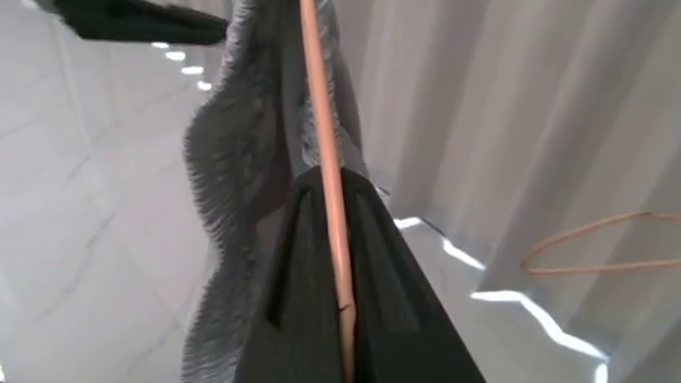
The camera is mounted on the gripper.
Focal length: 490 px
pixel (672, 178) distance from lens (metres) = 1.06
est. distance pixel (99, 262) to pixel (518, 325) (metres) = 1.28
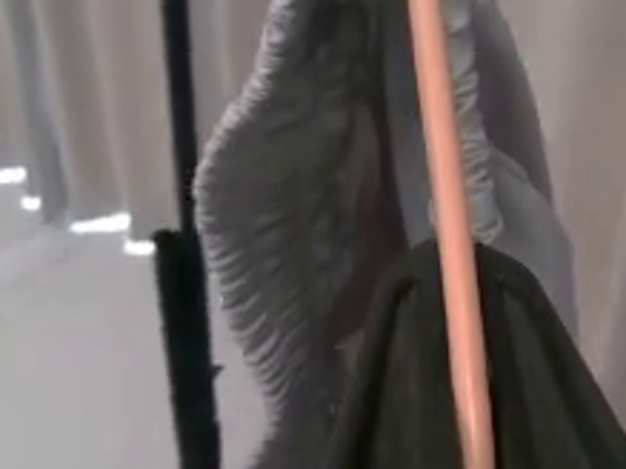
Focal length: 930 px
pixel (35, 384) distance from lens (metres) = 1.72
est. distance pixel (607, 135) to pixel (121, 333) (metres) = 1.06
